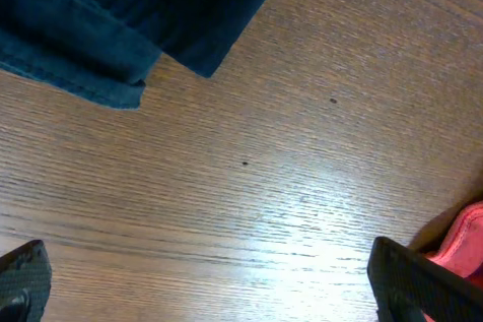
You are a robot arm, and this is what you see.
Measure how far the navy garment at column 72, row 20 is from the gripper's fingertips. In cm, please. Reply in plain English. The separation between the fingertips and the navy garment measures 8.2 cm.
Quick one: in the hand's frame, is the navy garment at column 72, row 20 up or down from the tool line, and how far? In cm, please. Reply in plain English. The up/down offset of the navy garment at column 72, row 20 from the tool axis, in gripper coordinates, is 6.1 cm up.
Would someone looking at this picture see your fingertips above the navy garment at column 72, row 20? No.
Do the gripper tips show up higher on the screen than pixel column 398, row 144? No.
